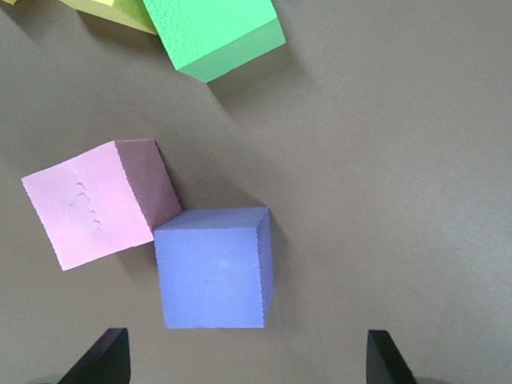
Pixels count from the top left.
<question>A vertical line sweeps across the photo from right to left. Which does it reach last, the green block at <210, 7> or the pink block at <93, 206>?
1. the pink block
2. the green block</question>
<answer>1.</answer>
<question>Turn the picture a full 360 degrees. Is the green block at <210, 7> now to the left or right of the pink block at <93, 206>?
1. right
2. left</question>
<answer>1.</answer>
